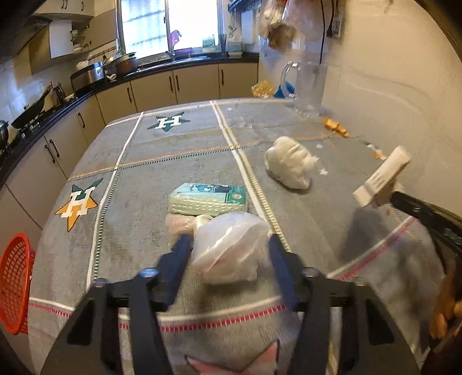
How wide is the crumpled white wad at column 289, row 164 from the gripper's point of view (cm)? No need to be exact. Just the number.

7

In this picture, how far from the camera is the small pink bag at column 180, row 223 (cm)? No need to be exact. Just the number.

15

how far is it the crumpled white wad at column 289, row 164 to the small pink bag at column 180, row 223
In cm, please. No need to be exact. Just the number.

14

